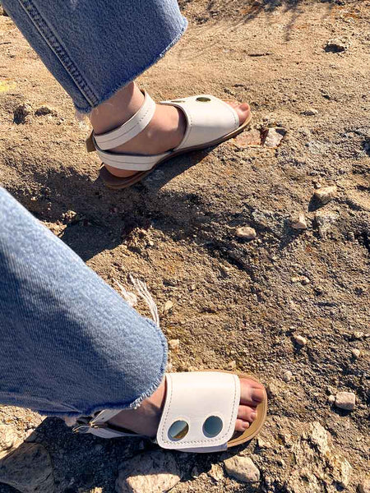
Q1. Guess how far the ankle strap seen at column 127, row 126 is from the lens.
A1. 93.4 centimeters.

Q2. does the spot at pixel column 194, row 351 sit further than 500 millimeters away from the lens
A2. Yes.

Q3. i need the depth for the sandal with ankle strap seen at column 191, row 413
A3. 86.9 centimeters.

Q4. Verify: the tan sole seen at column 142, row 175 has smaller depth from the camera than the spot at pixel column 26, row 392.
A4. No.

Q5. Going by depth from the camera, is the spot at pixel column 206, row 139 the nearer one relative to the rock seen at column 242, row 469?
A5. No.

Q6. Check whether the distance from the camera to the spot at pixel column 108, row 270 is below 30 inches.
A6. No.

